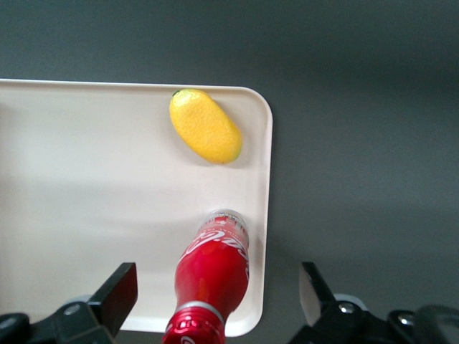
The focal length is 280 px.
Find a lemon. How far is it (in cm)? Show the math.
Location: (206, 135)
Edge pixels: (172, 95), (236, 158)
Apparent size = √((236 - 172)² + (158 - 95)²) = 90 px
True size ≈ 8.4 cm
Distance = focal length · true size / apparent size = 280 · 8.4 / 90 = 26.1 cm
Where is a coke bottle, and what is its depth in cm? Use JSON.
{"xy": [213, 276], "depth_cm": 16.1}
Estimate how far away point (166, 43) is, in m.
0.29
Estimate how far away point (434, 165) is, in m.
0.29
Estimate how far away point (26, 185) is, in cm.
30.2
